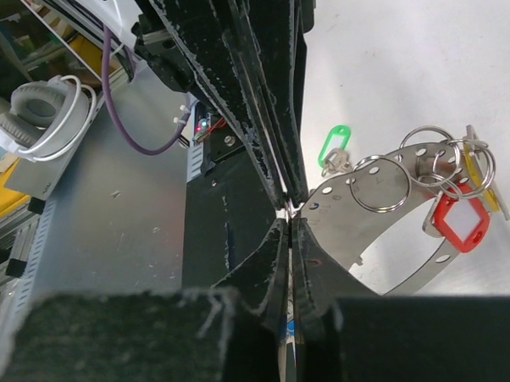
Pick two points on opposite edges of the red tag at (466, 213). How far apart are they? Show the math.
Real size: about 2.3 cm
Endpoints: (444, 236), (480, 200)
Size in the image = sqrt((480 - 444)^2 + (236 - 200)^2) = 51 px
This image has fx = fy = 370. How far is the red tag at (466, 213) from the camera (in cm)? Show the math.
Distance from the camera = focal length * real size / size in the image = 370 * 2.3 / 51 = 16.7 cm
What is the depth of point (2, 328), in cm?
56.1
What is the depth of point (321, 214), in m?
0.150
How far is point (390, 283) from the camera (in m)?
0.274
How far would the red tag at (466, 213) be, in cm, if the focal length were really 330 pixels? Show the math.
Distance from the camera = focal length * real size / size in the image = 330 * 2.3 / 51 = 14.9 cm
